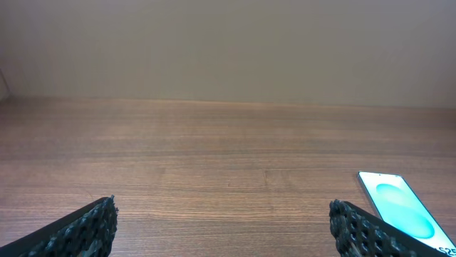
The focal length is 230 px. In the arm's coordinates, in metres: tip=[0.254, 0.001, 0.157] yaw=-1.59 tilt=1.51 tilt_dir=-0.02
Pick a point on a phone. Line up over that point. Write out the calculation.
Phone: at (400, 208)
Spot straight below the gripper: below the image
Offset right in the image: about 0.245 m
Offset up in the image: about 0.156 m
Image right, in the arm's axes = (cos(yaw), sin(yaw)) = (cos(-1.59), sin(-1.59)) = (-0.019, -1.000)
Image up, in the arm's axes = (-sin(yaw), cos(yaw)) = (1.000, -0.019)
Move = offset right * image right + offset up * image up = 0.245 * (-0.019, -1.000) + 0.156 * (1.000, -0.019) = (0.151, -0.248) m
Goal = tip + move = (0.254, 0.001) + (0.151, -0.248) = (0.405, -0.247) m
Distance to move = sqrt(0.151^2 + (-0.248)^2) = 0.290 m
Already lined up (within 0.02 m)? 0.290 >= 0.02, so no
